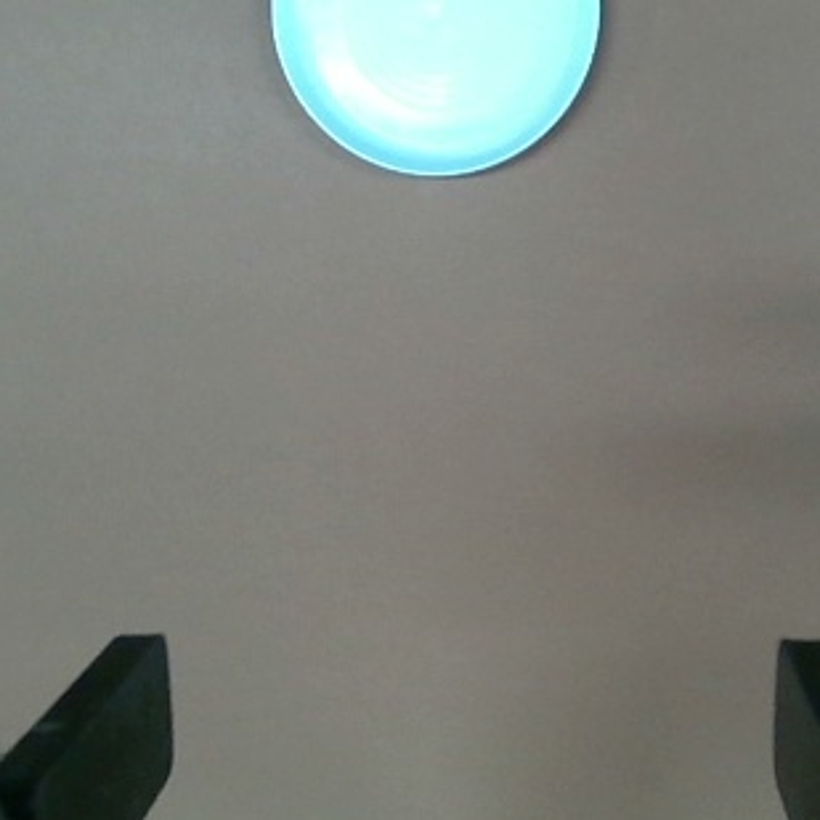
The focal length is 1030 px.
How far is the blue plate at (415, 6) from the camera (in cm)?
58.1
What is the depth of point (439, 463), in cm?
62.7
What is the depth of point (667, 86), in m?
0.597
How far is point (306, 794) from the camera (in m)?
0.655
